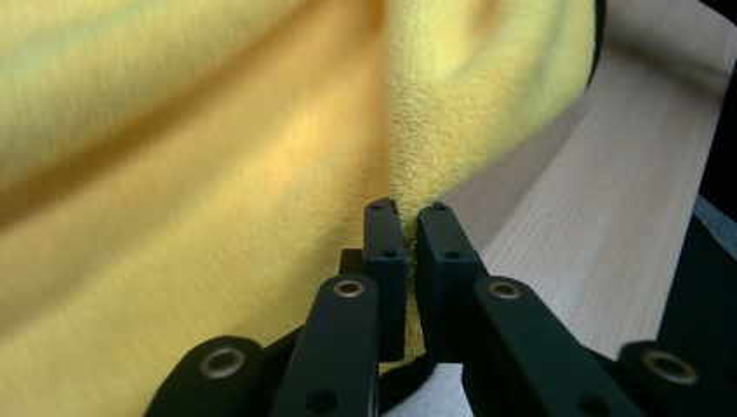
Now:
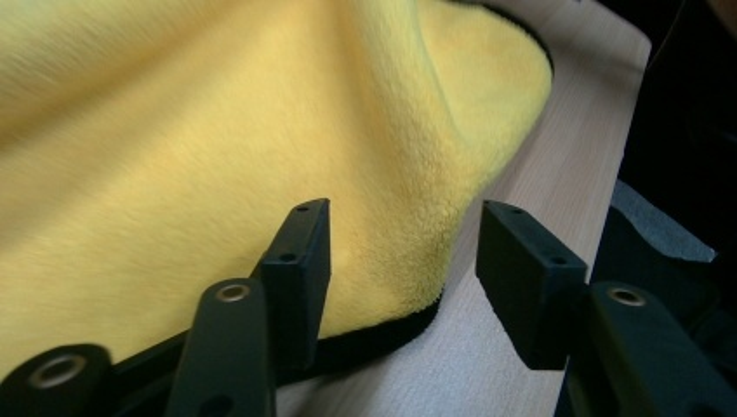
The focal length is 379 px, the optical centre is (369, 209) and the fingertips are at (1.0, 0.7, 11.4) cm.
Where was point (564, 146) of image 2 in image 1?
[640, 147]
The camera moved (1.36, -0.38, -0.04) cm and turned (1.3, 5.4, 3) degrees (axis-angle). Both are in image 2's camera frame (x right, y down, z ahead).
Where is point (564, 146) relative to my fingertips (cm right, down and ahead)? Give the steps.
Same point in image 1: (640, 147)
Lens distortion: small, but there's too little parallax to triangulate reliably
Estimated depth ≈ 24.5 cm
Right of the camera = (x - centre x) × depth / focal length = (564 - 369) × 24.5 / 379 = 12.6 cm
Down from the camera = (y - centre y) × depth / focal length = (146 - 209) × 24.5 / 379 = -4.1 cm
Offset = (right, down, depth) - fingertips = (12.6, -4.1, 24.5) - (1.0, 0.7, 11.4) = (11.6, -4.8, 13.1) cm
Between the fingers? no
